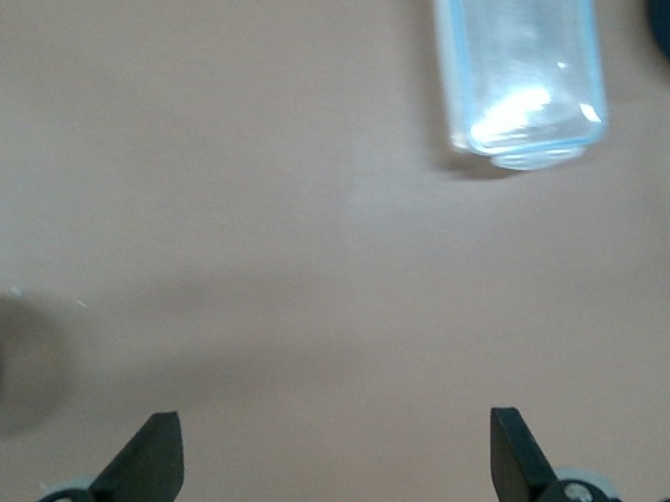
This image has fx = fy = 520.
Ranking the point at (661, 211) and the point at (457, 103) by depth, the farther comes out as the point at (661, 211).
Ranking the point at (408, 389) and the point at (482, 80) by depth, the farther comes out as the point at (408, 389).
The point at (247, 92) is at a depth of 50.4 cm.
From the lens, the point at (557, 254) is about 52.8 cm away.
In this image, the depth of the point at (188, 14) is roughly 49.7 cm.
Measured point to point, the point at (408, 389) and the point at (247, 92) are 33.3 cm apart.
